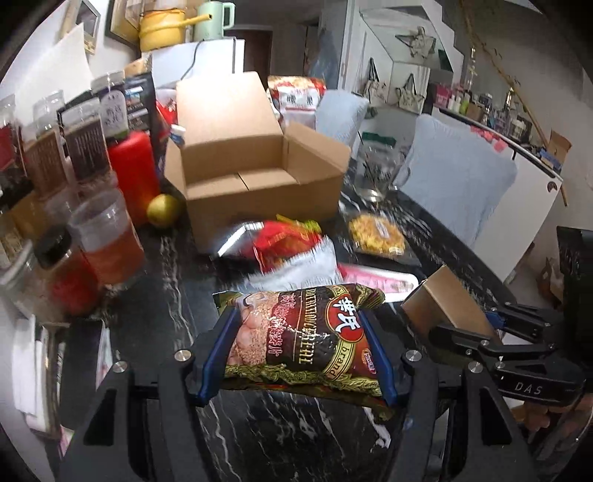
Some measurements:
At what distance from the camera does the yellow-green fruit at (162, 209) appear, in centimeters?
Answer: 30.4 cm.
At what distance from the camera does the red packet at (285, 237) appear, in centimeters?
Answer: 24.6 cm.
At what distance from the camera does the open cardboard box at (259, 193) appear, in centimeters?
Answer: 27.6 cm.
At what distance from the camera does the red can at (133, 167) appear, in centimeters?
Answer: 26.9 cm.
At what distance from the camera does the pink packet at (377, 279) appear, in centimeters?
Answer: 23.8 cm.
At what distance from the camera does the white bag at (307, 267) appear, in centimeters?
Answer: 21.0 cm.
